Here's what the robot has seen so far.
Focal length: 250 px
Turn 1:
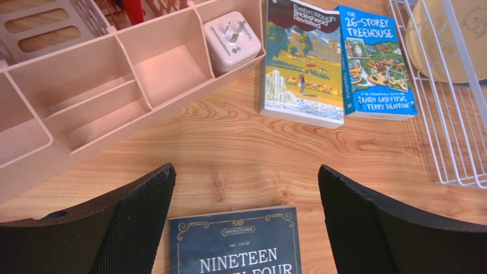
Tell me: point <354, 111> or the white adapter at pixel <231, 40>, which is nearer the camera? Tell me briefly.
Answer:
The white adapter at pixel <231, 40>, I think.
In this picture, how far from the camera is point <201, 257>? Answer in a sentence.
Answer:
I'd estimate 25.8 cm.
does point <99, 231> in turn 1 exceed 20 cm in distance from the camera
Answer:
No
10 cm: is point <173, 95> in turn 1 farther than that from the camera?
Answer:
Yes
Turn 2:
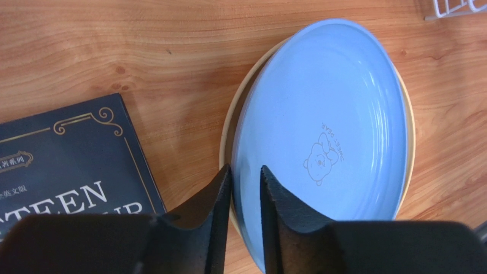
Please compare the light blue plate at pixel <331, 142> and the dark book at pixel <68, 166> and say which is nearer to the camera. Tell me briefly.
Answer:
Looks like the dark book.
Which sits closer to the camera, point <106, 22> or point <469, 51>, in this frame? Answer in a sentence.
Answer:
Point <106, 22> is closest.
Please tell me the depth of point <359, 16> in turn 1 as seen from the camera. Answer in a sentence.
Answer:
It's about 43.9 cm away.
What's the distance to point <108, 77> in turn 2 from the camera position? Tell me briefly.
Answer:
Depth: 15.7 cm.
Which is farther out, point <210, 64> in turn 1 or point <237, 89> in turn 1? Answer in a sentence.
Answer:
The more distant is point <237, 89> in turn 1.
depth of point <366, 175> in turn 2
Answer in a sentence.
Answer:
Point <366, 175> in turn 2 sits about 22.6 cm away.
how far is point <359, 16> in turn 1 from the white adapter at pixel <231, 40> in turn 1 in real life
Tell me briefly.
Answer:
About 29.1 cm, straight-line.
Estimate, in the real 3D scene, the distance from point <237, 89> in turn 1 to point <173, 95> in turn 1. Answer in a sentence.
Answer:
They're about 9.6 cm apart.
